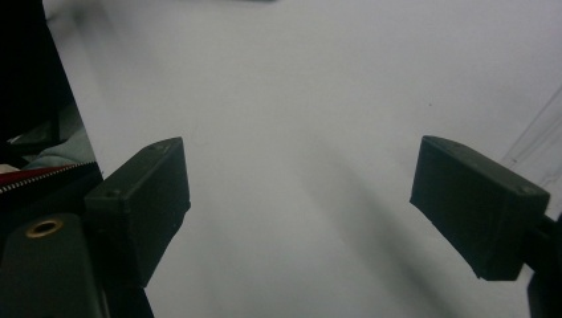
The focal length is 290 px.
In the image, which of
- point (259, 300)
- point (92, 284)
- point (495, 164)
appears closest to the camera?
point (92, 284)

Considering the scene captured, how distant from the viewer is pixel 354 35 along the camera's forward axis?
194 millimetres

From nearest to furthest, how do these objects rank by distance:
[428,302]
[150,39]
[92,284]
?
[92,284] < [428,302] < [150,39]

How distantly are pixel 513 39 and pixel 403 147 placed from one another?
0.088 metres

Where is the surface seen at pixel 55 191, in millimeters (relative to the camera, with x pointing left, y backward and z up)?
(166, -211, -24)

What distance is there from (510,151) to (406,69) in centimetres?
7.0

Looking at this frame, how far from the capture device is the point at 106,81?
26.3cm

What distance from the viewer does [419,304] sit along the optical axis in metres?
0.119

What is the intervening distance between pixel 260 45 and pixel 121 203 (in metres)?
0.183

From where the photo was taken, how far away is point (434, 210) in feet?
0.294

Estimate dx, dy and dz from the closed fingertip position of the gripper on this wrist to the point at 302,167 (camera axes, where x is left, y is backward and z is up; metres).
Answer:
(-0.004, -0.051, 0.002)

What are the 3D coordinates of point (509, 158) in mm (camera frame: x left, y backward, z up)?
(-106, -132, 0)

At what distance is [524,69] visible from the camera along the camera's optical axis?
148 millimetres

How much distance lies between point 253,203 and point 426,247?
0.290ft

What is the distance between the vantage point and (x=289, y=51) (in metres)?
0.206

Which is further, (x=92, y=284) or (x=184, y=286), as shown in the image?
(x=184, y=286)

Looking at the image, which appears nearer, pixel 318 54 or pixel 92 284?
pixel 92 284

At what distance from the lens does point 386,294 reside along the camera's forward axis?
124 mm

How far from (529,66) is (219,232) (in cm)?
18.6

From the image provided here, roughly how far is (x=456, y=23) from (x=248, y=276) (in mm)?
190

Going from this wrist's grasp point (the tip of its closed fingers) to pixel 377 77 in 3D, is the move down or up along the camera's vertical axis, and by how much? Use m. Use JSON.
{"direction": "up", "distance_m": 0.056}

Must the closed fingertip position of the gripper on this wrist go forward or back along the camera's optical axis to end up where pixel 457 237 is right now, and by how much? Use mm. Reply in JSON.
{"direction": "back", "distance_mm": 32}

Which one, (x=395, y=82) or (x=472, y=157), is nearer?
(x=472, y=157)

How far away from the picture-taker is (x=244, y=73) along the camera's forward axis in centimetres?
21.1

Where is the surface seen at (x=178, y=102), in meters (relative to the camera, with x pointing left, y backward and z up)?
(0.078, -0.219, 0.043)

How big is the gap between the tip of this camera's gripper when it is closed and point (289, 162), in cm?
5.5

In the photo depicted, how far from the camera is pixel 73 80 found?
0.930ft
